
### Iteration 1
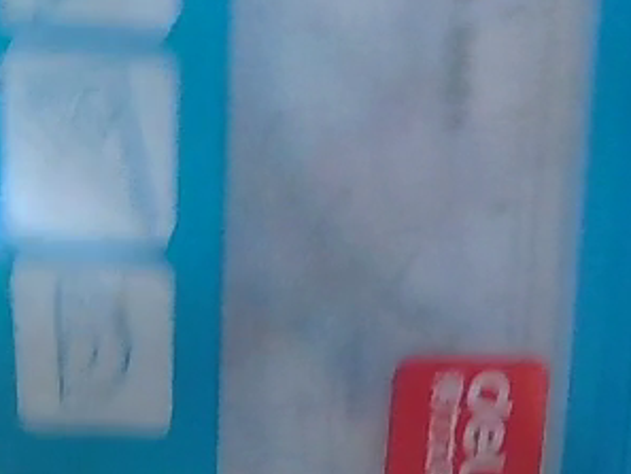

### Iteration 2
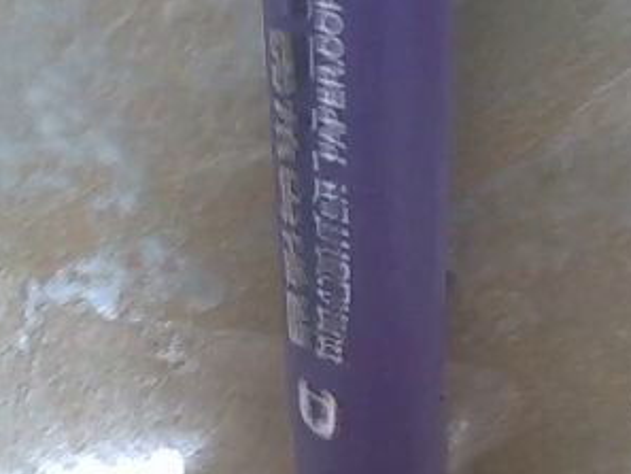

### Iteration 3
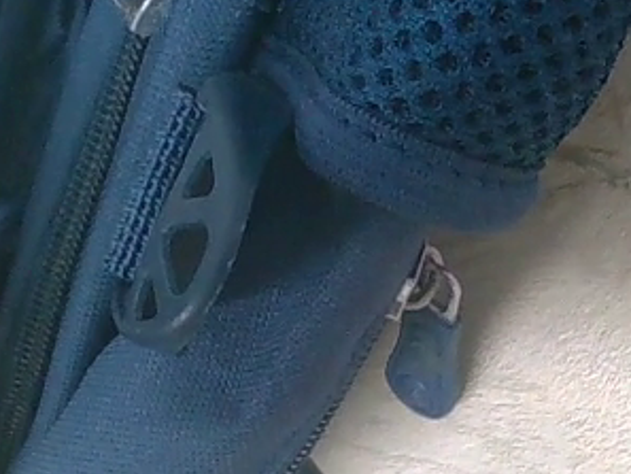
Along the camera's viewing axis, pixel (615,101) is 0.133 m out.
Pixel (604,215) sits 0.133 m from the camera.
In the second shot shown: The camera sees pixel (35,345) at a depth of 0.091 m.
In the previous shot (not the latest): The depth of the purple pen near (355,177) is 0.066 m.
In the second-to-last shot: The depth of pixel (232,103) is 0.080 m.
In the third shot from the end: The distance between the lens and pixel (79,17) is 0.089 m.
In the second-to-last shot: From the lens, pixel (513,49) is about 0.074 m away.
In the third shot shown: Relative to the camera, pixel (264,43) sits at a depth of 0.109 m.
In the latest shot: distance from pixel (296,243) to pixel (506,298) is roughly 0.050 m
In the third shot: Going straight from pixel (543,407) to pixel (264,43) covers 0.075 m.
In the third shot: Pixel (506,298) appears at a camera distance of 0.143 m.
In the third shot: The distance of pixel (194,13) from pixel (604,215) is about 0.070 m.
